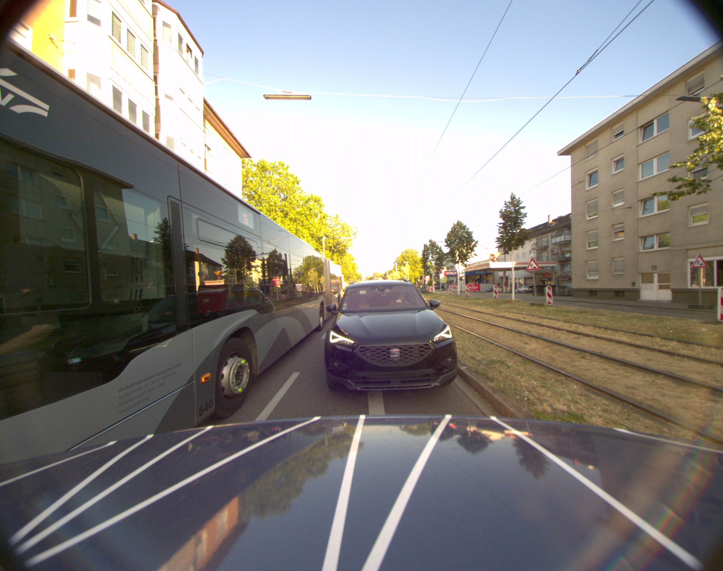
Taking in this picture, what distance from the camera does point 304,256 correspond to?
6971mm

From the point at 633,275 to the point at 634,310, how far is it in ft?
22.9

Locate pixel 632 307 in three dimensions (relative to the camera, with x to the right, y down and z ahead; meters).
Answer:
(17.59, 1.21, 16.56)

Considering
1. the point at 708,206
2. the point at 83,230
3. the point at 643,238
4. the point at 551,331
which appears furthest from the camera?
the point at 643,238

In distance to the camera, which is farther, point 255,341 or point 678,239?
point 678,239

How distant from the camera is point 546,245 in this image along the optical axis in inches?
1968

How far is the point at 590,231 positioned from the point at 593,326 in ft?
64.0

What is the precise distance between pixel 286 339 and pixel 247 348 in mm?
1600

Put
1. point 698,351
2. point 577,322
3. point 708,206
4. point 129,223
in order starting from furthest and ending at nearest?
point 708,206 → point 577,322 → point 698,351 → point 129,223

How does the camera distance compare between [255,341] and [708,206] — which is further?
[708,206]

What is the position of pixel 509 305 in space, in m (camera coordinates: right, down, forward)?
(9.66, 1.15, 16.78)

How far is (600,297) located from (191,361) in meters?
29.6

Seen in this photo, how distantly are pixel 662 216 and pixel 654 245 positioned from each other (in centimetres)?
196

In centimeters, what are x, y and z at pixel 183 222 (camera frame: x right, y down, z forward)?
(-169, -62, 239)

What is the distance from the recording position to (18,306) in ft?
4.88

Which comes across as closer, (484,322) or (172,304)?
(172,304)

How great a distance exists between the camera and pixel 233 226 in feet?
11.1

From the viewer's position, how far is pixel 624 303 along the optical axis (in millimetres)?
18437

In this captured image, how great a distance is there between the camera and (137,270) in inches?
75.6

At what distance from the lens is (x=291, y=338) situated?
539 cm

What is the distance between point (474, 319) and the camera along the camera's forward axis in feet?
38.0

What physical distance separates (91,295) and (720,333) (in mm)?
13011

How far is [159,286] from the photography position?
6.66 ft
